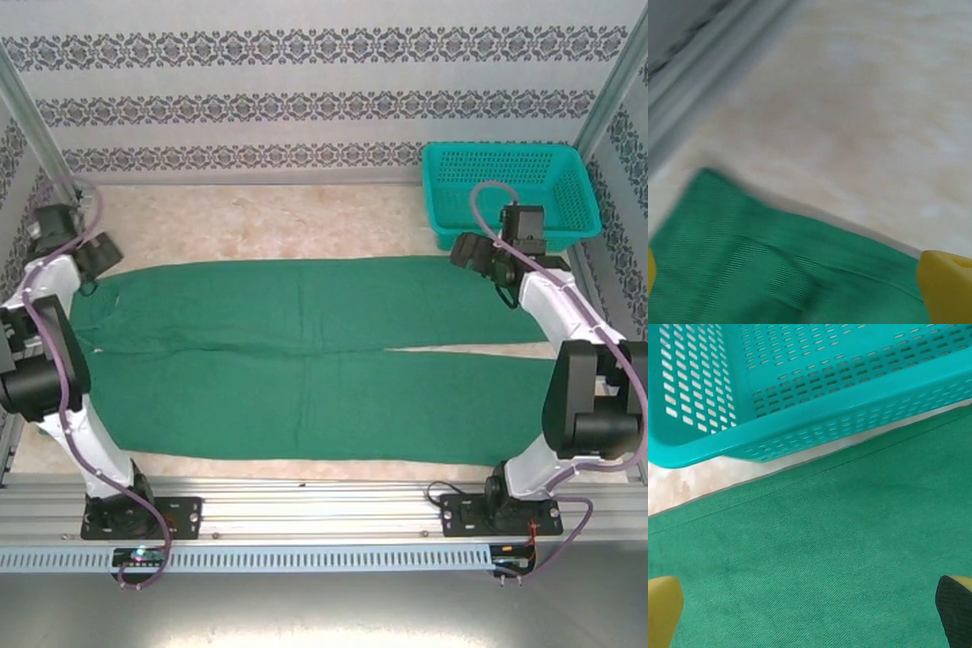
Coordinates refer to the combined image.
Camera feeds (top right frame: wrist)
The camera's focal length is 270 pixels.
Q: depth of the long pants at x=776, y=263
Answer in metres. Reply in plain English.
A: 0.17 meters.
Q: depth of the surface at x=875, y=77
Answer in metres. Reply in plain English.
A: 0.22 meters.
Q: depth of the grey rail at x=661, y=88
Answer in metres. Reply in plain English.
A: 0.20 meters.
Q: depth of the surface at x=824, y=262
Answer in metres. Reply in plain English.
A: 0.18 meters.
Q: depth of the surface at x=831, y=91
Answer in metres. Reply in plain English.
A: 0.21 meters.
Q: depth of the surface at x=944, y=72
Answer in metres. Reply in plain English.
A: 0.24 meters.
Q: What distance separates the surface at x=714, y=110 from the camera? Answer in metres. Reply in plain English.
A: I'd say 0.19 meters.
